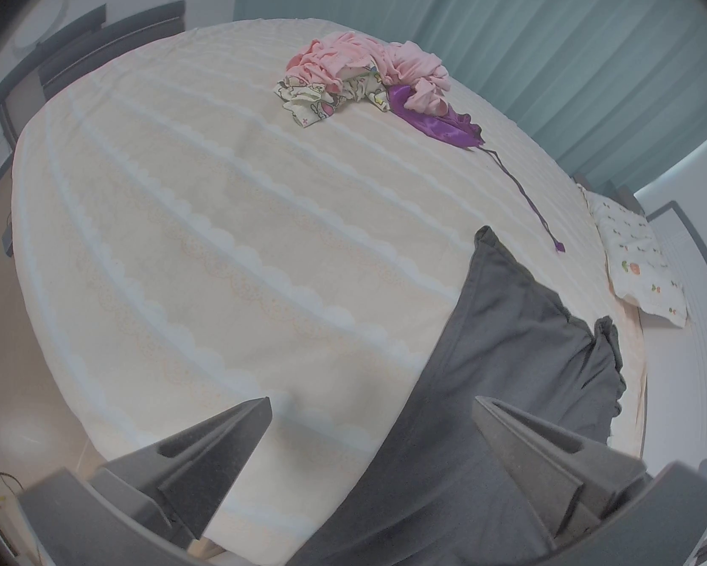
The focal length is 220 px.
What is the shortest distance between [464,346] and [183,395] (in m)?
0.228

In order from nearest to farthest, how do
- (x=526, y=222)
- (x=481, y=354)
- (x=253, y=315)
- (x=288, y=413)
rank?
(x=288, y=413) < (x=253, y=315) < (x=481, y=354) < (x=526, y=222)

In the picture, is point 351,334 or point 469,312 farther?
point 469,312

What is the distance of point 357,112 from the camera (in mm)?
309

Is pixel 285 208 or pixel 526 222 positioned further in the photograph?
pixel 526 222

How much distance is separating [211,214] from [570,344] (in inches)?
18.46

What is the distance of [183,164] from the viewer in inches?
7.28

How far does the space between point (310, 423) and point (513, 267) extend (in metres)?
0.290

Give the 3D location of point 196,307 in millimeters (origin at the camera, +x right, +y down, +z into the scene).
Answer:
(-115, 17, 141)

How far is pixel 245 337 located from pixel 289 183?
0.500 ft

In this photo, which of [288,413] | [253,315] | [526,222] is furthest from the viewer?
[526,222]

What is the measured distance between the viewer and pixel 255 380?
13.5 centimetres

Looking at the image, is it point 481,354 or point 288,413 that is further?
point 481,354

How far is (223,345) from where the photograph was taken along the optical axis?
13.7cm

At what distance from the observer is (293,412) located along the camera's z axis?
133 millimetres

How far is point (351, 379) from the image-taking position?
0.500 feet

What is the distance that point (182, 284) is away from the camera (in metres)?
0.144

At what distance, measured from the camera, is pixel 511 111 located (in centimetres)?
90.2

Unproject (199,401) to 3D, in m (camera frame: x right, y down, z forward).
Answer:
(-0.104, 0.076, 0.118)

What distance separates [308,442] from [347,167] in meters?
0.270

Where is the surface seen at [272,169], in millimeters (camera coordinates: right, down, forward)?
(-85, -119, 211)

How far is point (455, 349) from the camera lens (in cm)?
18.1

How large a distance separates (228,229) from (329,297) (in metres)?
0.103
